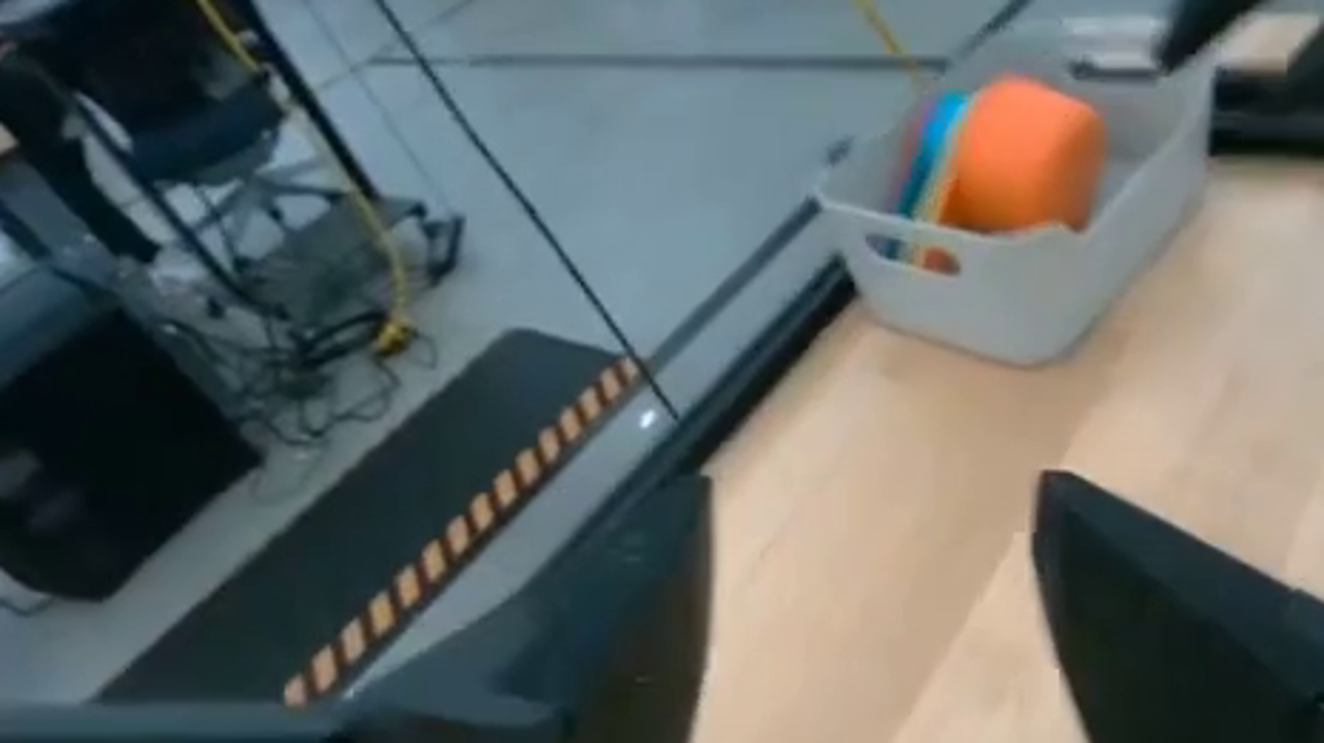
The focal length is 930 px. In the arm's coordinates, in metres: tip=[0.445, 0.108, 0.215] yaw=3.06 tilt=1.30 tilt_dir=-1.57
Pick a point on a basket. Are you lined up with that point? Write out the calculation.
Basket: pixel (1049, 286)
Where the gripper would land if it went straight down: below the image
Offset right in the image ~ 0.062 m
Offset up in the image ~ 0.281 m
Image right, in the arm's axes = (cos(yaw), sin(yaw)) = (cos(3.06), sin(3.06)) = (-0.997, 0.082)
Image up, in the arm's axes = (-sin(yaw), cos(yaw)) = (-0.082, -0.997)
Move = offset right * image right + offset up * image up = 0.062 * (-0.997, 0.082) + 0.281 * (-0.082, -0.997) = (-0.085, -0.275) m
New position = tip + move = (0.445, 0.108) + (-0.085, -0.275) = (0.360, -0.167) m
Distance to move = sqrt((-0.085)**2 + (-0.275)**2) = 0.288 m
Lined up (within 0.02 m)? 0.288 >= 0.02, so no
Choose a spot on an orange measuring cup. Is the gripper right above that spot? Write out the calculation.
Orange measuring cup: pixel (1032, 149)
Where the gripper would land if it went straight down: below the image
Offset right in the image ~ 0.072 m
Offset up in the image ~ 0.337 m
Image right, in the arm's axes = (cos(yaw), sin(yaw)) = (cos(3.06), sin(3.06)) = (-0.997, 0.082)
Image up, in the arm's axes = (-sin(yaw), cos(yaw)) = (-0.082, -0.997)
Move = offset right * image right + offset up * image up = 0.072 * (-0.997, 0.082) + 0.337 * (-0.082, -0.997) = (-0.099, -0.330) m
New position = tip + move = (0.445, 0.108) + (-0.099, -0.330) = (0.346, -0.222) m
Distance to move = sqrt((-0.099)**2 + (-0.330)**2) = 0.345 m
Lined up (within 0.02 m)? 0.345 >= 0.02, so no
